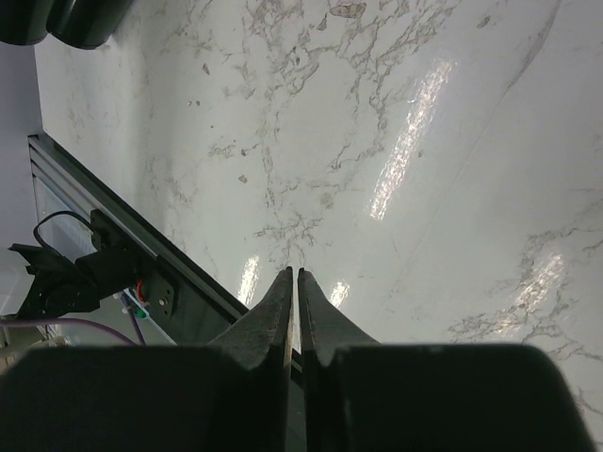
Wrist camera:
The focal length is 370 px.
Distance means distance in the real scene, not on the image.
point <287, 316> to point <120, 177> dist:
46 centimeters.
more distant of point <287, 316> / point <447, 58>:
Point <447, 58>.
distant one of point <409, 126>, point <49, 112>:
Point <49, 112>.
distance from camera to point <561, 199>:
20 centimeters.
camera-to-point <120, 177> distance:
48 centimeters.
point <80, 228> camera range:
60 centimeters.
